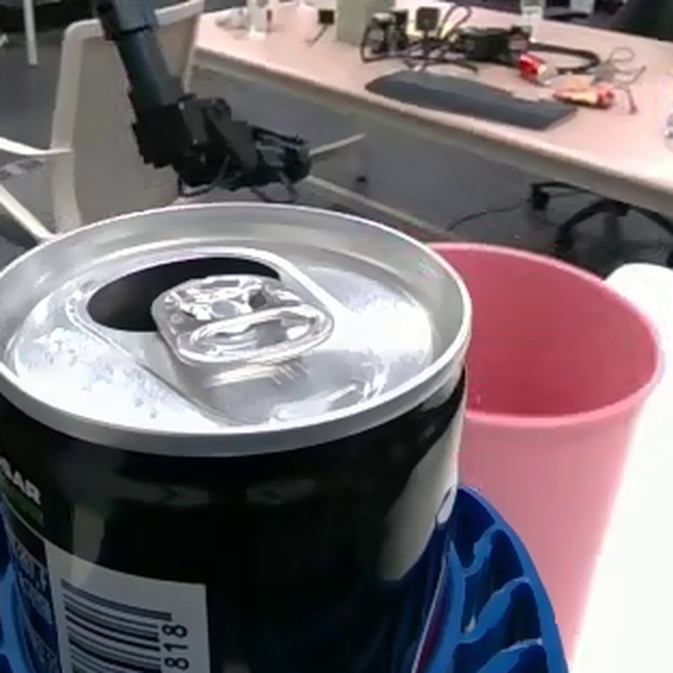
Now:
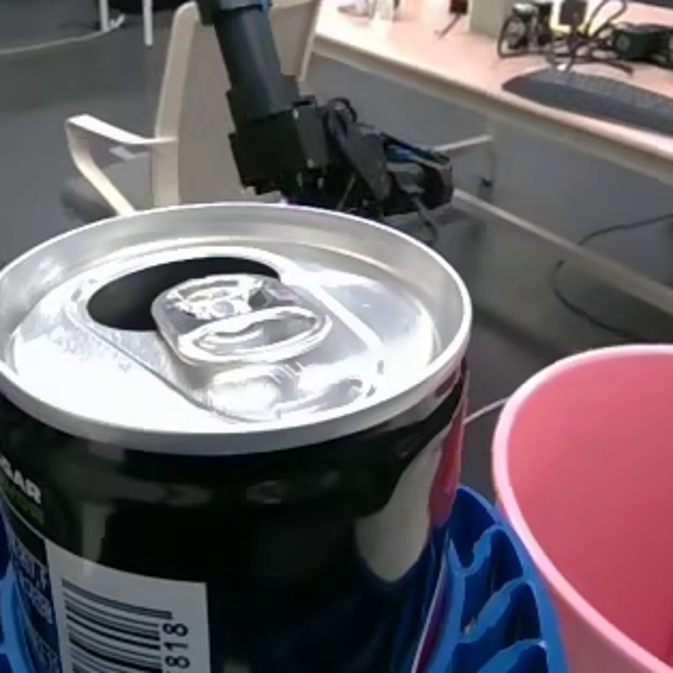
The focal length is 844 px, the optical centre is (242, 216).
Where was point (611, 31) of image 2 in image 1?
[459, 34]
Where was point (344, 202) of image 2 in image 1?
[222, 174]
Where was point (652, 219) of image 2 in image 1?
[514, 205]
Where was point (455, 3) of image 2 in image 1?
[322, 14]
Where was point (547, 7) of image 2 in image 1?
[403, 15]
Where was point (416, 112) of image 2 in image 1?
[296, 117]
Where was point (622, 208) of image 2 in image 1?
[485, 196]
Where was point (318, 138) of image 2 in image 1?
[199, 123]
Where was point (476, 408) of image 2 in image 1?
hidden
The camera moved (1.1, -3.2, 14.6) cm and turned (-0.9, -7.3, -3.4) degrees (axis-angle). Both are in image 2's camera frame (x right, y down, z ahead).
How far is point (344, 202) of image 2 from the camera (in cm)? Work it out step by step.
Same point in image 1: (222, 174)
Lens distortion: small
Corrected for the turn = (222, 174) rotated by (0.9, 7.3, 3.4) degrees = (333, 163)
Parallax in y = 163 - 202 = -39 px
Pixels from centre = 163 - 216 = -53 px
Depth = (focal length · move down - pixels from centre · move ahead) / parallax = (844 · (-3.2) - (-53) · 14.6) / (-39) = (-2700.8 - (-773.8)) / (-39) = -1927 / (-39) = 49.4 cm
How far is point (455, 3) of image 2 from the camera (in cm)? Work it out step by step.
Same point in image 1: (322, 14)
Lens distortion: small
Corrected for the turn = (322, 14) rotated by (0.9, 7.3, 3.4) degrees = (446, 4)
Parallax in x = 446 - 455 = -9 px, too small to triangulate
Depth by eye ≈ 236.6 cm
